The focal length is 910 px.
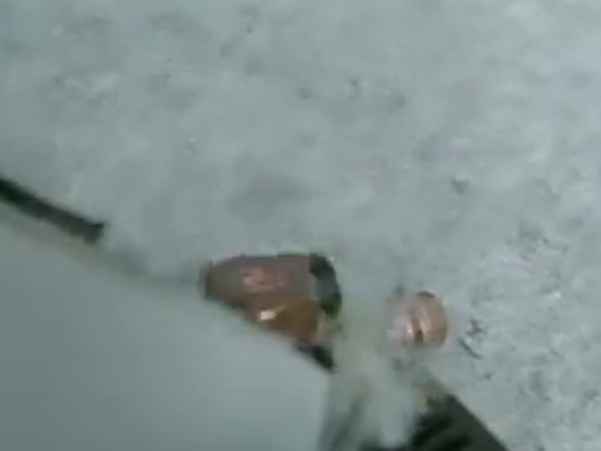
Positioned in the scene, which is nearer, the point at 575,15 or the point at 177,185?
the point at 177,185

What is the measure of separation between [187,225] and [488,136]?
114mm

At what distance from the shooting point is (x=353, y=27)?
33.9 centimetres

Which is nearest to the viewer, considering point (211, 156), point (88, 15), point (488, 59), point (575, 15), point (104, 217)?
point (104, 217)

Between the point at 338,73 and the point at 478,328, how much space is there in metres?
0.110

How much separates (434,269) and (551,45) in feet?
0.461

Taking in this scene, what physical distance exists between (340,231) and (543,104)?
11.0 cm

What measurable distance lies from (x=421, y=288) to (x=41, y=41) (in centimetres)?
14.8

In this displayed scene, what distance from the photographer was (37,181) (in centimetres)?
25.5

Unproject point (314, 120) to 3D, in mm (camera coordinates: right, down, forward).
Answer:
(5, -35, 297)

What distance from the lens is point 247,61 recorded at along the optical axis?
31.1 cm

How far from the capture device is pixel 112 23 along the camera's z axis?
12.22 inches

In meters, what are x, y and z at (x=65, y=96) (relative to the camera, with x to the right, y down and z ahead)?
(-0.073, -0.040, 0.281)

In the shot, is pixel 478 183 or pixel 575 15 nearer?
pixel 478 183

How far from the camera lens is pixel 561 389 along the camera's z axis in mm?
244

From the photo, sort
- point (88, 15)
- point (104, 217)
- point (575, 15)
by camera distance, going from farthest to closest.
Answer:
1. point (575, 15)
2. point (88, 15)
3. point (104, 217)

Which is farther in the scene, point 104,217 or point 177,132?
point 177,132

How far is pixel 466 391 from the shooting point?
237mm

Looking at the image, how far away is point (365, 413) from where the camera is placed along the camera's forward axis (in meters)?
0.105

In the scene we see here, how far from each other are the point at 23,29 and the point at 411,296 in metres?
0.156

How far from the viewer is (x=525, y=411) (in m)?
0.237

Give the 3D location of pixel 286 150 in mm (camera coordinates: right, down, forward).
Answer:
(-4, -23, 284)

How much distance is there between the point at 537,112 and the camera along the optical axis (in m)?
0.325
